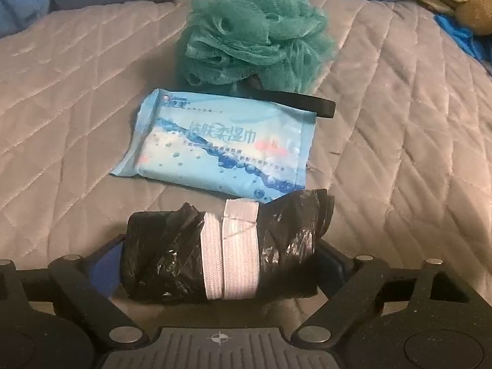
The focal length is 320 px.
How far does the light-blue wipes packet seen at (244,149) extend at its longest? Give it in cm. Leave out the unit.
11.7
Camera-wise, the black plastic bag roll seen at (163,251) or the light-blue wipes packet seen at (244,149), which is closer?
black plastic bag roll
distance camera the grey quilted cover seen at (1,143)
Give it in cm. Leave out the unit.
20.5
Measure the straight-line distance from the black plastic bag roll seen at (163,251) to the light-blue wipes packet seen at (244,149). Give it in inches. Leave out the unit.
3.6
